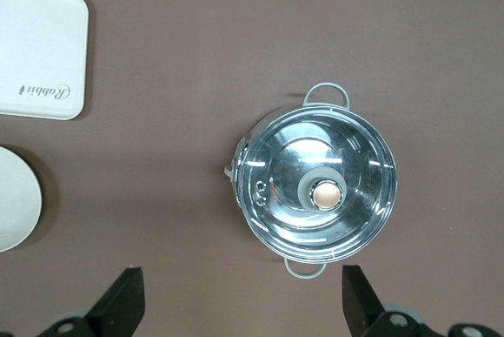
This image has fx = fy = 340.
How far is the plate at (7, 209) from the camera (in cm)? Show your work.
Real span ≈ 17.3 cm
Opposite edges: (13, 152), (13, 247)
Span in pixels = 247 - 152 = 95 px
Distance from the camera = focal length × real span / span in pixels = 340 × 17.3 / 95 = 61.9 cm
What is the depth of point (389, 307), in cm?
67.4
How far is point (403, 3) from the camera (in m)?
0.616
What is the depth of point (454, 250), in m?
0.670
